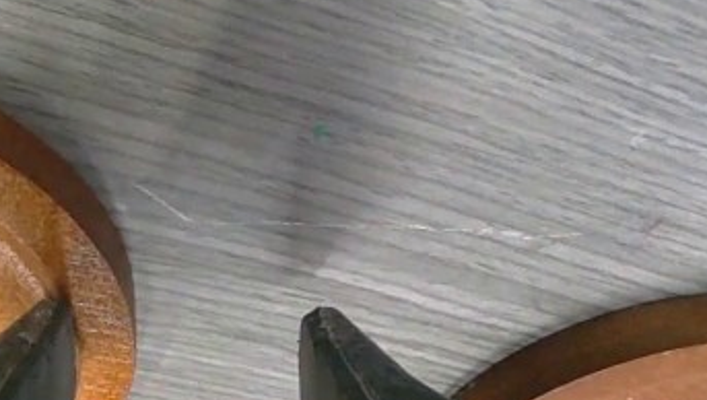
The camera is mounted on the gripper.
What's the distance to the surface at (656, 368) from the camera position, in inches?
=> It's 6.9 inches away.
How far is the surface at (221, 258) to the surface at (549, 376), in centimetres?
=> ~6.8 centimetres
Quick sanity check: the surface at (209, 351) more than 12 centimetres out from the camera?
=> Yes
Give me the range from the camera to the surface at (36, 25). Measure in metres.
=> Somewhere near 0.117 metres.
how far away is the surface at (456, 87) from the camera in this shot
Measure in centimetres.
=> The depth is 13.8 centimetres.
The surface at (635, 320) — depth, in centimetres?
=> Maybe 17.7 centimetres.
